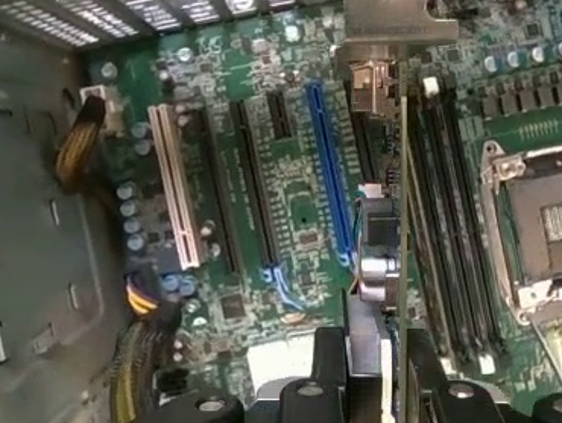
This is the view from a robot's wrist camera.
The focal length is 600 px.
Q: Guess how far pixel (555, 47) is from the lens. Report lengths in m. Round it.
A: Estimated at 0.30 m.
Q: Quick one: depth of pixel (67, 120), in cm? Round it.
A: Around 30 cm.
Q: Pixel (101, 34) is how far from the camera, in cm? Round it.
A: 30 cm, roughly.
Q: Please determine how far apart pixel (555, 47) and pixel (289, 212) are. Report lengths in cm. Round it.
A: 17 cm
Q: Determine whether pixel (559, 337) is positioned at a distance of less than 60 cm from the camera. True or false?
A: True
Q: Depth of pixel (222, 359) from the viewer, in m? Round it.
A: It's about 0.33 m away.
